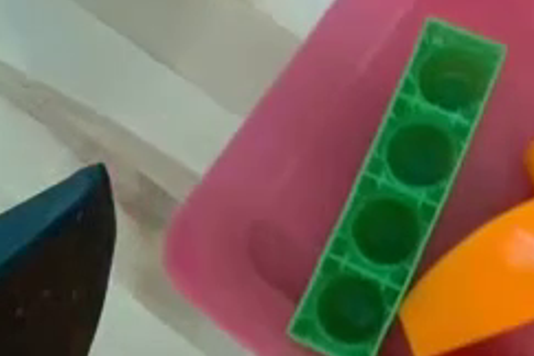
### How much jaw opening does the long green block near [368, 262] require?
3.1 cm

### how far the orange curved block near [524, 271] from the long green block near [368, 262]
5.4 cm

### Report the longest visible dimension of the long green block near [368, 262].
12.6 cm

